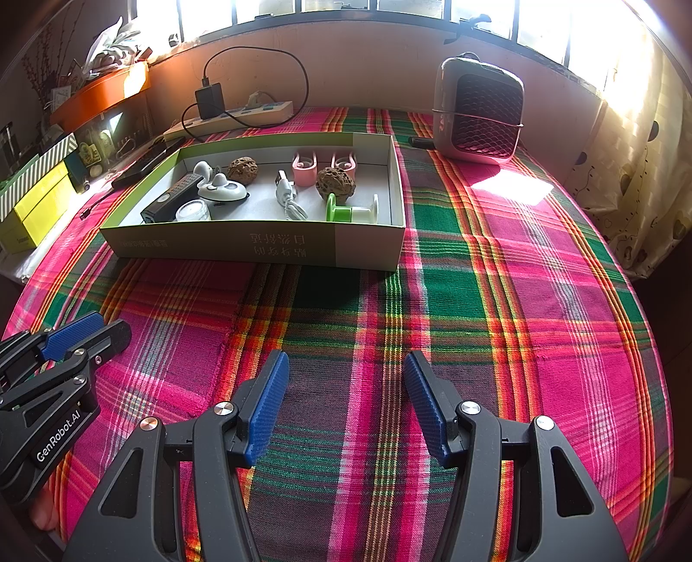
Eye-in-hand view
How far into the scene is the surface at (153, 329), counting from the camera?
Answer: 13.4 cm
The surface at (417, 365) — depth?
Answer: 10.0 cm
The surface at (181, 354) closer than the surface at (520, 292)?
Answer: yep
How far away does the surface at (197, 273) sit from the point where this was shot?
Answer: 16.2 cm
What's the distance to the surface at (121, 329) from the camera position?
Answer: 11.9 cm
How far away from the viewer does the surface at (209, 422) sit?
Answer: 6.5 cm
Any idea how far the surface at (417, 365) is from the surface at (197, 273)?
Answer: 14.9 cm
